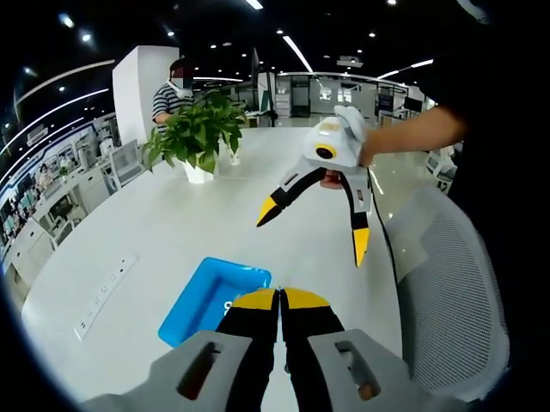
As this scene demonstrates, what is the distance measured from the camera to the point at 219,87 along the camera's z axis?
4673mm

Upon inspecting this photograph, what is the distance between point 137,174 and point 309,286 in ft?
8.237

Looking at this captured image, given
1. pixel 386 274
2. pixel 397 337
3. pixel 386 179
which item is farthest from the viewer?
pixel 386 179

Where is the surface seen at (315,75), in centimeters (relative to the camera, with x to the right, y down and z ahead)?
(123.9, -436.0, 477.9)

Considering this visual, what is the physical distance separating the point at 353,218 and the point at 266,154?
0.756m

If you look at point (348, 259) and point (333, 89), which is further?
point (333, 89)

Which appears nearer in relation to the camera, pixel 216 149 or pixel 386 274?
pixel 386 274

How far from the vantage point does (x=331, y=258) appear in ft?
1.115

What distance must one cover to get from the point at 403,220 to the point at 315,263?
0.241 metres

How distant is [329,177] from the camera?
27.4 cm

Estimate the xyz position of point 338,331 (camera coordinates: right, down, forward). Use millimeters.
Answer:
(24, 50, 57)

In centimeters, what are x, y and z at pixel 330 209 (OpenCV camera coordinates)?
(14.1, 0.7, 47.9)

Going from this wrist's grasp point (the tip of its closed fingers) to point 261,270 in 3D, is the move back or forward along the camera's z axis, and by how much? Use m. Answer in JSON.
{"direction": "forward", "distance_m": 0.147}

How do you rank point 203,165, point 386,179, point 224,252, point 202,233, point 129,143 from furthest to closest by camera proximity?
point 386,179
point 129,143
point 203,165
point 202,233
point 224,252

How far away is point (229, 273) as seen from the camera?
0.290 m

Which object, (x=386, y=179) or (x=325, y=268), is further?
(x=386, y=179)

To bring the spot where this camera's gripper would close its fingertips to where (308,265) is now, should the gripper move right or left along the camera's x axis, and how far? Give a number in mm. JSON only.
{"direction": "right", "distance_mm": 53}

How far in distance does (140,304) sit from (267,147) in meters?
0.973

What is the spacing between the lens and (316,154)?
22.4 centimetres

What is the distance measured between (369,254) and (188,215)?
481 millimetres

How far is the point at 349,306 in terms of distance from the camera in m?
0.248

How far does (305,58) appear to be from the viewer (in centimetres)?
401.9

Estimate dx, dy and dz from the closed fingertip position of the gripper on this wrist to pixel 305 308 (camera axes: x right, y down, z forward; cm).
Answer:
(1.0, -0.9, -3.8)

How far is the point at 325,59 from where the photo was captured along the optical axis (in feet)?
13.046

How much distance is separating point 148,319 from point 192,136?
0.514 meters

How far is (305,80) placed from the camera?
4955 mm

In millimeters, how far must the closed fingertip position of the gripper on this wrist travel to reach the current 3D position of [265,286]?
144
